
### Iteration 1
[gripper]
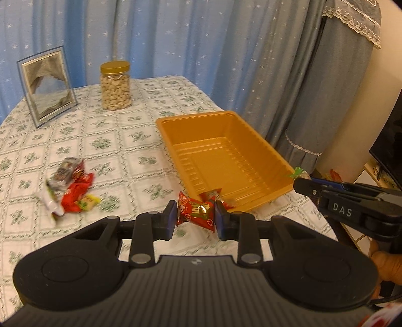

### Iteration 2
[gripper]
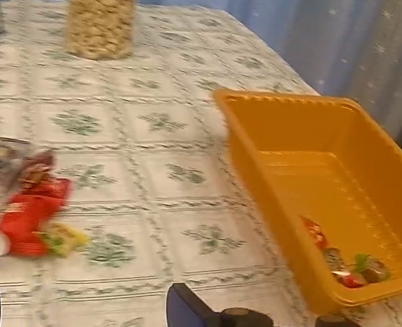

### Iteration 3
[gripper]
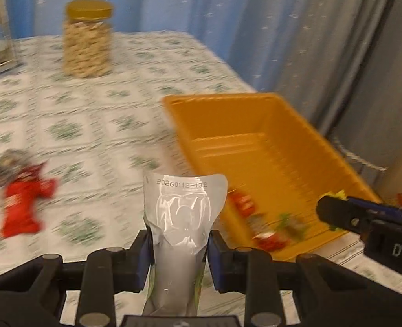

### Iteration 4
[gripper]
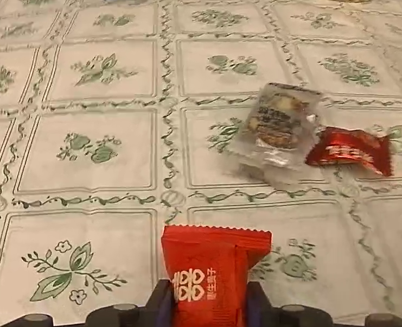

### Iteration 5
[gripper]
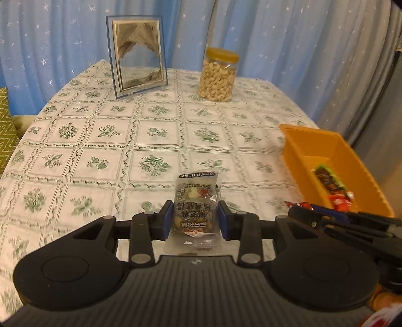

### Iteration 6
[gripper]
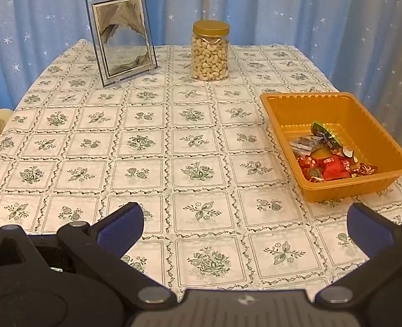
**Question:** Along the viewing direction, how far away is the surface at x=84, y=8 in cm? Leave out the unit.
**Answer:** 91.4

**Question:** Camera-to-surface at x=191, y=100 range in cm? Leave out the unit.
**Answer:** 70.3

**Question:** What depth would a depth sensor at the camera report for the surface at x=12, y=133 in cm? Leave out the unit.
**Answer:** 59.4

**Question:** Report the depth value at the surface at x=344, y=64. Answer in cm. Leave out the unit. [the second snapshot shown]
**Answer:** 129.8

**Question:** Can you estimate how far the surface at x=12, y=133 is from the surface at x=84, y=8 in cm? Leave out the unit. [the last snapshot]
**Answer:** 55.5

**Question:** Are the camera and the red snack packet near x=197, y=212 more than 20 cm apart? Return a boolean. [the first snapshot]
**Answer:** False

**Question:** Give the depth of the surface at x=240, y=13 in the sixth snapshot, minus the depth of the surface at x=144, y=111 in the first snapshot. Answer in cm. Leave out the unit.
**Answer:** 46.7

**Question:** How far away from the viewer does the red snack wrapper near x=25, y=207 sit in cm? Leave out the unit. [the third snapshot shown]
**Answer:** 26.5

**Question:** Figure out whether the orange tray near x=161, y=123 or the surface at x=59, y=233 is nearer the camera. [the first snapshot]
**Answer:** surface at x=59, y=233

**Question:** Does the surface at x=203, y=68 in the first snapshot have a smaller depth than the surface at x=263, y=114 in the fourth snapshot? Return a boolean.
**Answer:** False

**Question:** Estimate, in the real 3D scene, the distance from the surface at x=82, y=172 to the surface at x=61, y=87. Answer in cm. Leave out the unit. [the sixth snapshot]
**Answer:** 35.5

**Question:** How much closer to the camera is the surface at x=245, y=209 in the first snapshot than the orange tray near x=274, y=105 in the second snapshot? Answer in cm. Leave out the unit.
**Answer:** 23.5

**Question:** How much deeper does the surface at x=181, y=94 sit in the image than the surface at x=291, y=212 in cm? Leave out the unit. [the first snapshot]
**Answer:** 32.6

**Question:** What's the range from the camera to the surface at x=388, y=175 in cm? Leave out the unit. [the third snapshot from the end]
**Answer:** 22.4

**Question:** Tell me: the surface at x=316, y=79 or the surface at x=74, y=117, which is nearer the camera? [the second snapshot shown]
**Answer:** surface at x=74, y=117

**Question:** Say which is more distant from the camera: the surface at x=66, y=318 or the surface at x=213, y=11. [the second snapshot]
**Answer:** surface at x=213, y=11

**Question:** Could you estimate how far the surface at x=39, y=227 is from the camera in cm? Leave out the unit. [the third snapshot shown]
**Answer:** 27.3

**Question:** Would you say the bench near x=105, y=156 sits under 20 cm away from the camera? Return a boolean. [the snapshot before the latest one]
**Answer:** False

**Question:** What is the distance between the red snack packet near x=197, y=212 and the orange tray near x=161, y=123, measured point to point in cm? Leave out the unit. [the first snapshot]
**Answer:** 29.3

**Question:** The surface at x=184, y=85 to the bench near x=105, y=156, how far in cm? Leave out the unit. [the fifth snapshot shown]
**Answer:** 36.4

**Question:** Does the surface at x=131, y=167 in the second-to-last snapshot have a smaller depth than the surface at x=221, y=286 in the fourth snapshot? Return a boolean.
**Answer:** False

